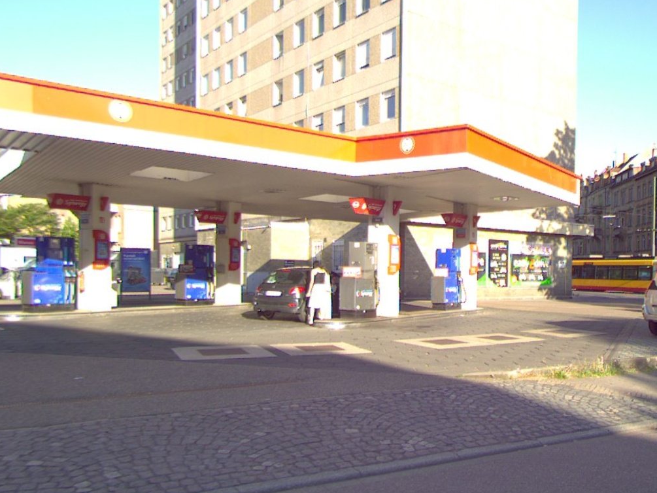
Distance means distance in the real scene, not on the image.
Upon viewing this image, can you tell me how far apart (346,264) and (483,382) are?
900cm

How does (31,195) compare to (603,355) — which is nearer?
(603,355)

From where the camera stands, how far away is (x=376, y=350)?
11.8 m

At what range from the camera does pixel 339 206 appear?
80.8 ft

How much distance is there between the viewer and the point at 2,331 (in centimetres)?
1419

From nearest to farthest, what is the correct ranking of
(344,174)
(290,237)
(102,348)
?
(102,348)
(344,174)
(290,237)

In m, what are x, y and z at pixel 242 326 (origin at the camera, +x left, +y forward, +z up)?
(1.96, 15.69, -1.83)

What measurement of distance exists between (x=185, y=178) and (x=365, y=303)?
230 inches

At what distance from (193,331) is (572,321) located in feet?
32.9

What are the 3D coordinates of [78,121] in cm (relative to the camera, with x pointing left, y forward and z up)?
(451, 1294, 218)

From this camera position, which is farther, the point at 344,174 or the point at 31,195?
the point at 31,195

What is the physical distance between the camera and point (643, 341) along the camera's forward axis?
12.3 meters

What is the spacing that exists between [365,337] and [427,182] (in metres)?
5.42

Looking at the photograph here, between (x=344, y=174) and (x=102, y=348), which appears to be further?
(x=344, y=174)

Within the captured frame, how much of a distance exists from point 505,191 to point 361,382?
39.7ft

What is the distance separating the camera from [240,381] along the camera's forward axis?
872 centimetres

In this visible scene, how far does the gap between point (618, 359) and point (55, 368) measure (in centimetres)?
814

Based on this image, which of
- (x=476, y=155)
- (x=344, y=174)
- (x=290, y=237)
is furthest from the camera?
(x=290, y=237)

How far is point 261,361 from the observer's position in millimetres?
10393

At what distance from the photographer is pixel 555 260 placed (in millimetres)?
35153

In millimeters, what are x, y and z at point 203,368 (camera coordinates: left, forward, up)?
(1725, 9451, -1662)

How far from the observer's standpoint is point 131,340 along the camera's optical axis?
12971mm

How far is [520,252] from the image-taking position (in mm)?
34067
